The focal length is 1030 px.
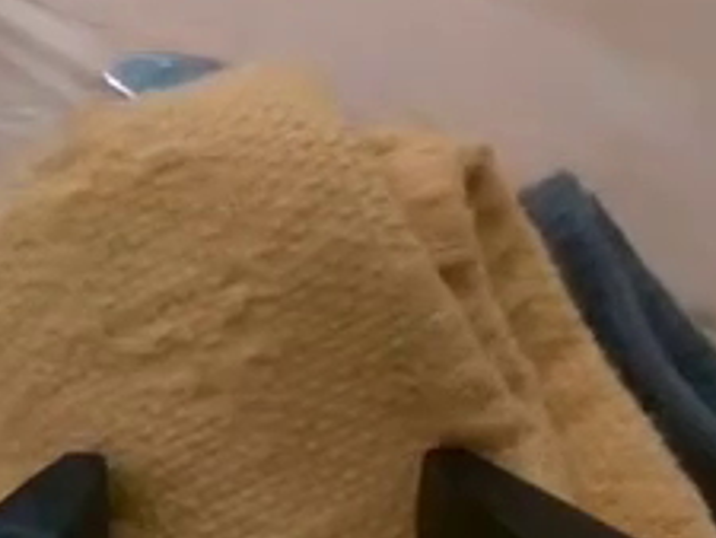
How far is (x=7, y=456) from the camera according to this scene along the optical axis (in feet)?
0.402

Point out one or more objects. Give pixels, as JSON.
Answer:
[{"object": "yellow towel", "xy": [246, 354]}]

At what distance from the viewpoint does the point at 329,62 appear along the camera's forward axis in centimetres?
21.0

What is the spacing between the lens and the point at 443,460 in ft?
0.350

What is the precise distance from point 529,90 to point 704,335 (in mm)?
59

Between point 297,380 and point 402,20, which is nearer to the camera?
point 297,380

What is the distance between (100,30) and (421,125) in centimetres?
8.3

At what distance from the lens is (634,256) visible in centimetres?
16.8

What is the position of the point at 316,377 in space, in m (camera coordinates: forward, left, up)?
(0.116, 0.005, -0.012)

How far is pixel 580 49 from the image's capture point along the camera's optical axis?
0.643ft

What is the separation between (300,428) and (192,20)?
0.442 ft

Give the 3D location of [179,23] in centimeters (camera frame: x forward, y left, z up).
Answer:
(22.6, 4.0, 5.4)

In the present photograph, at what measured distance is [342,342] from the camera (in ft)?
0.381

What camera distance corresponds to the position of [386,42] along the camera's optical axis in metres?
0.208

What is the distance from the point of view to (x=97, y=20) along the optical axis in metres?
0.234

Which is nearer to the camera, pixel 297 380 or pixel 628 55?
pixel 297 380
